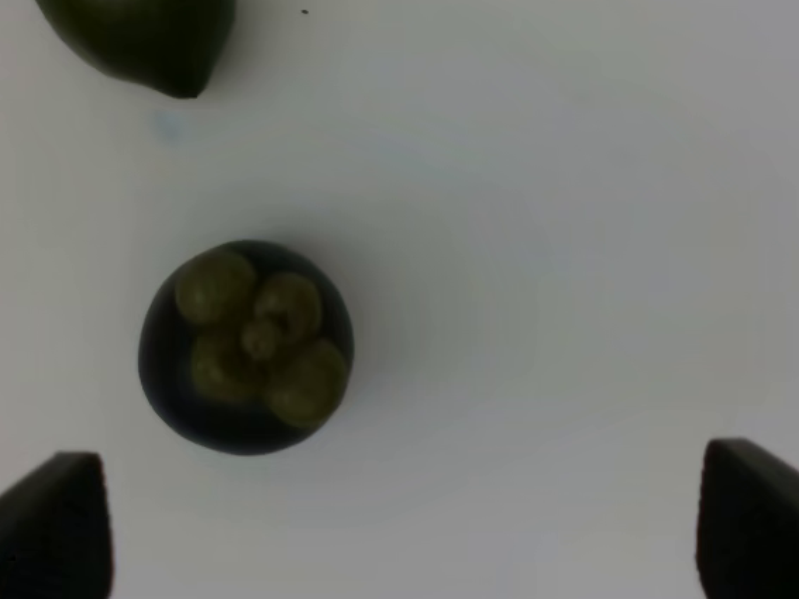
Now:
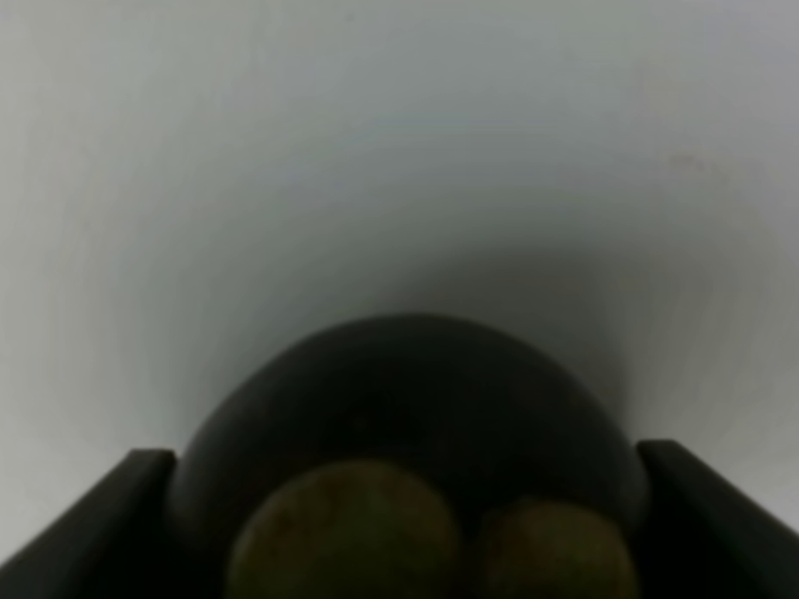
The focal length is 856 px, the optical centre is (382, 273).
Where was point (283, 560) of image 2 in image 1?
[184, 282]
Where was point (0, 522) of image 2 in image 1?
[39, 401]
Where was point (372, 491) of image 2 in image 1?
[219, 263]
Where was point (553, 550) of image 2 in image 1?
[289, 280]
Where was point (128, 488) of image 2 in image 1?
on the gripper
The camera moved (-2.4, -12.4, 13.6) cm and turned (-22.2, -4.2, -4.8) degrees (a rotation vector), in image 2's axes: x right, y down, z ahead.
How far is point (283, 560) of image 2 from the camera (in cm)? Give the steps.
Same point in image 1: (184, 282)
Lens distortion: small
Without the rotation = (184, 282) rotated by (22.2, 4.2, 4.8) degrees = (252, -79)
Disparity in y = -79 − 560 = -639 px
Pixels from centre = -79 − 273 = -352 px
Depth = (focal length × move down − pixels from centre × move ahead) ÷ disparity = (856 × (-12.4) − (-352) × 13.6) ÷ (-639) = (-10614.4 − (-4787.2)) ÷ (-639) = -5827.2 ÷ (-639) = 9.1 cm
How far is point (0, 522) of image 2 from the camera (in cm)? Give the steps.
Same point in image 1: (39, 401)
Lens distortion: small
Without the rotation = (39, 401) rotated by (22.2, 4.2, 4.8) degrees = (108, 39)
Disparity in y = 39 − 522 = -483 px
Pixels from centre = 39 − 273 = -234 px
Depth = (focal length × move down − pixels from centre × move ahead) ÷ disparity = (856 × (-12.4) − (-234) × 13.6) ÷ (-483) = (-10614.4 − (-3182.4)) ÷ (-483) = -7432 ÷ (-483) = 15.4 cm
